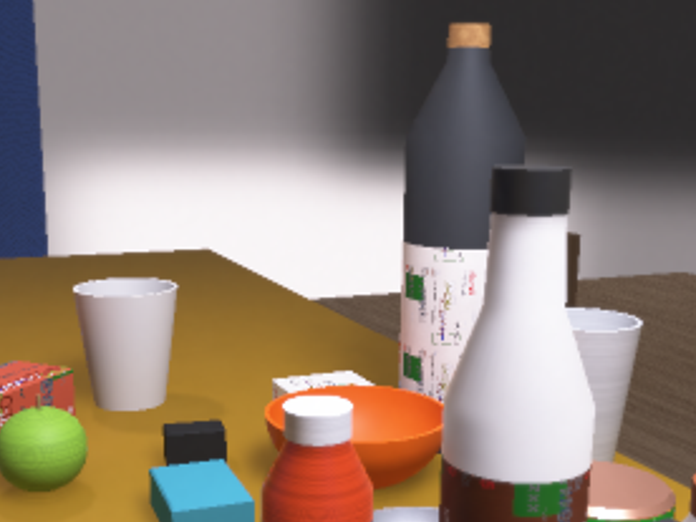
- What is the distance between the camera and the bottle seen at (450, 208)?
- I'd estimate 681 mm.
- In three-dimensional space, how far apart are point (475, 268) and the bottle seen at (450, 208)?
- Roughly 47 mm.
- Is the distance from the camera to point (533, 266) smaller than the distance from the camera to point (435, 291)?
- yes
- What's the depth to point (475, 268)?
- Close to 686 mm.
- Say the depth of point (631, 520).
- Depth: 524 mm.
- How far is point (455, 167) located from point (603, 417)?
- That's roughly 205 mm.
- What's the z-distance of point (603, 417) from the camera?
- I'd estimate 672 mm.
